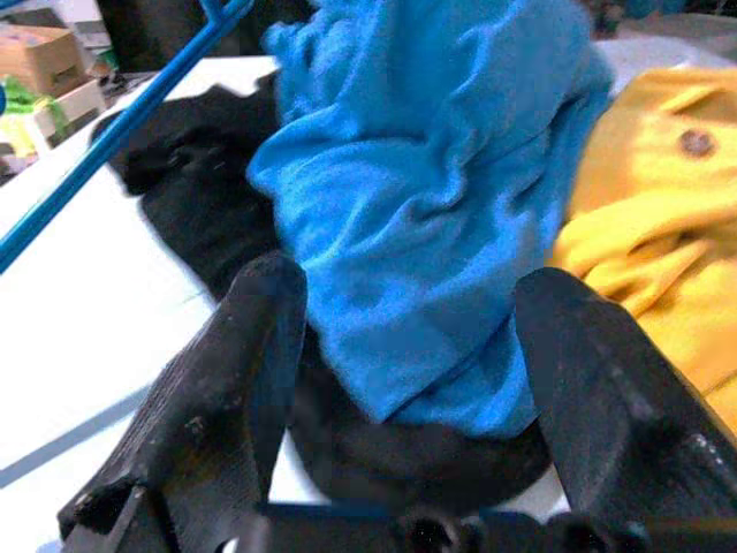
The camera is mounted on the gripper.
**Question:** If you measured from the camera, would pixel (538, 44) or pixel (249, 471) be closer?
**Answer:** Pixel (249, 471).

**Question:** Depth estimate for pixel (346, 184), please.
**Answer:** 18.2 centimetres.

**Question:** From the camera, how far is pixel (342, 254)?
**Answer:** 16.8 centimetres.

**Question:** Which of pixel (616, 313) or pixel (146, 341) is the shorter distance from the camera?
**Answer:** Pixel (616, 313).

